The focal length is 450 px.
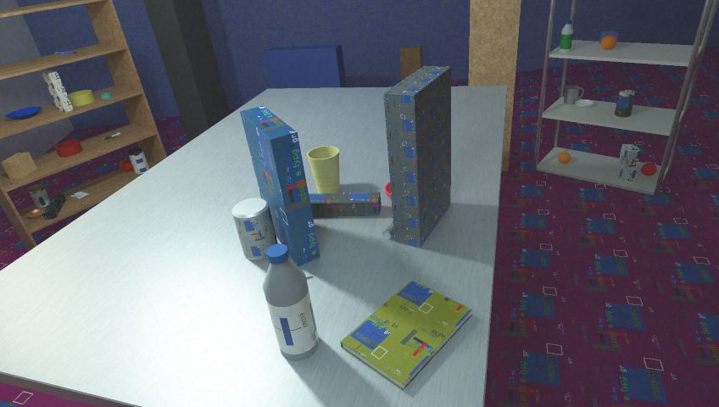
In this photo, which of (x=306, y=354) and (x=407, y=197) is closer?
(x=306, y=354)

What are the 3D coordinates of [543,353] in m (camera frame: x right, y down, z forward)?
(0.613, 0.498, 1.495)

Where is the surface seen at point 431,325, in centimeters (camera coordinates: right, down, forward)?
(11.3, 19.3, 71.1)

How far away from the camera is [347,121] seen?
1.573 meters

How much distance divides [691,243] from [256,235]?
1.889 meters

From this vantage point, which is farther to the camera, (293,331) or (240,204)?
(240,204)

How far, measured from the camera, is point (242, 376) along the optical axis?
681mm

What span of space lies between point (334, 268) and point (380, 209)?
22.2cm

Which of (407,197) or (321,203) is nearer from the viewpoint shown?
(407,197)

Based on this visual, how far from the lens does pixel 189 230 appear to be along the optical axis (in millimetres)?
1058

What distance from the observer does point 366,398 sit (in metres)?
0.627

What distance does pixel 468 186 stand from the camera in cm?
109.9

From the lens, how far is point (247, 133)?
91.4 centimetres

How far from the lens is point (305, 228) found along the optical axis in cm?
86.7

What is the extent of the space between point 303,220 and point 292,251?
0.081 meters

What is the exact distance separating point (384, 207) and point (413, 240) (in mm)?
172

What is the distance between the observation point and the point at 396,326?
0.717 m

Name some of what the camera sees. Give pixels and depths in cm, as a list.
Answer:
- box (419,152): 81.1 cm
- cup (325,168): 108.5 cm
- can (254,227): 88.6 cm
